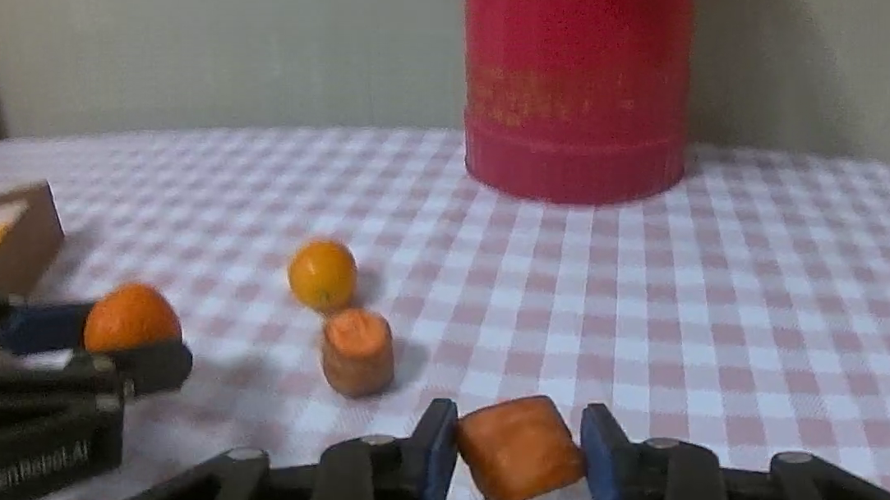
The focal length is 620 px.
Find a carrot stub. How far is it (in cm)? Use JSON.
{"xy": [518, 450], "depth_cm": 12.8}
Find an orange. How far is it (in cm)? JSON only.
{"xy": [135, 316], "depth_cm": 18.4}
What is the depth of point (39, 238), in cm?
30.8
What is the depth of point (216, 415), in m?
0.22
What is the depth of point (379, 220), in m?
0.36
